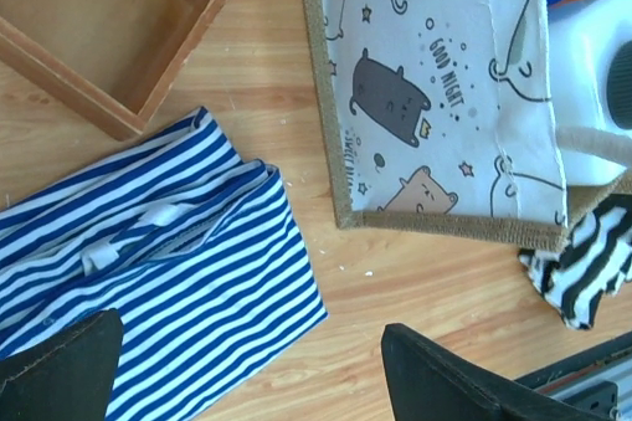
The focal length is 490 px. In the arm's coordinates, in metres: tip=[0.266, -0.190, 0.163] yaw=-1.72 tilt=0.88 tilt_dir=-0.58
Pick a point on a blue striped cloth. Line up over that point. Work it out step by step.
Blue striped cloth: at (173, 234)
Going straight down, the gripper lands at: (142, 276)
Offset right in the image: about 0.015 m
Offset up in the image: about 0.023 m
Image right, in the arm's axes = (cos(yaw), sin(yaw)) = (cos(-1.72), sin(-1.72)) = (-0.149, -0.989)
Image up, in the arm's axes = (-sin(yaw), cos(yaw)) = (0.989, -0.149)
Move = offset right * image right + offset up * image up = 0.015 * (-0.149, -0.989) + 0.023 * (0.989, -0.149) = (0.021, -0.018) m
Target = tip + move = (0.266, -0.190) + (0.021, -0.018) = (0.287, -0.208) m
Length of the move = sqrt(0.021^2 + (-0.018)^2) = 0.028 m
Lined up before moving (within 0.02 m)? 0.028 >= 0.02, so no
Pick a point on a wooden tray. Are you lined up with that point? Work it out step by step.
Wooden tray: at (103, 35)
Going straight down, the gripper lands at: (142, 276)
Offset right in the image: about -0.019 m
Offset up in the image: about 0.130 m
Image right, in the arm's axes = (cos(yaw), sin(yaw)) = (cos(-1.72), sin(-1.72)) = (-0.149, -0.989)
Image up, in the arm's axes = (-sin(yaw), cos(yaw)) = (0.989, -0.149)
Move = offset right * image right + offset up * image up = -0.019 * (-0.149, -0.989) + 0.130 * (0.989, -0.149) = (0.131, -0.001) m
Target = tip + move = (0.266, -0.190) + (0.131, -0.001) = (0.397, -0.191) m
Length of the move = sqrt(0.131^2 + (-0.001)^2) = 0.131 m
Lined up (within 0.02 m)? 0.131 >= 0.02, so no
